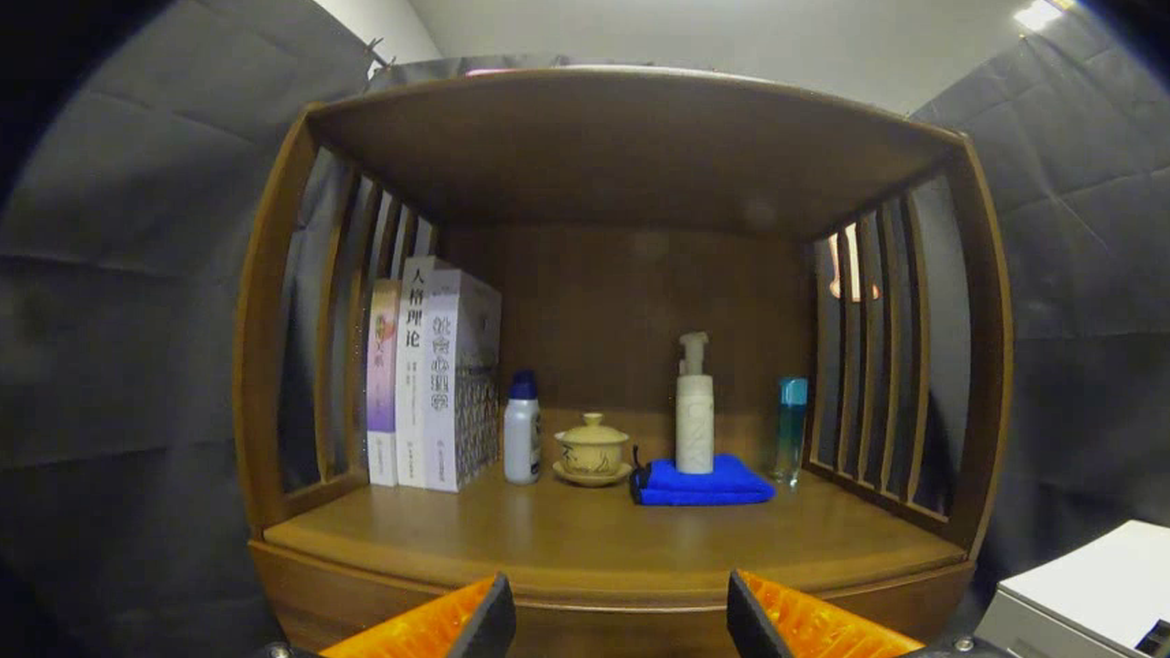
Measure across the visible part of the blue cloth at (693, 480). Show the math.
True size ~ 12.9 cm
Edge pixels: (633, 482), (760, 478)
Size in the image = sqrt((760 - 633)**2 + (482 - 478)**2) = 127 px
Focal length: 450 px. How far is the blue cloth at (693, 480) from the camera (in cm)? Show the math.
Depth = focal length * true size / size in the image = 450 * 12.9 / 127 = 45.7 cm
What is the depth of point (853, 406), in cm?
46.3
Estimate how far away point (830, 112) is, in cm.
23.3
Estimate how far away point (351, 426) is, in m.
0.382
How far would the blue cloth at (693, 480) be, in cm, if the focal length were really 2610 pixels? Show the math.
Depth = focal length * true size / size in the image = 2610 * 12.9 / 127 = 265.1 cm
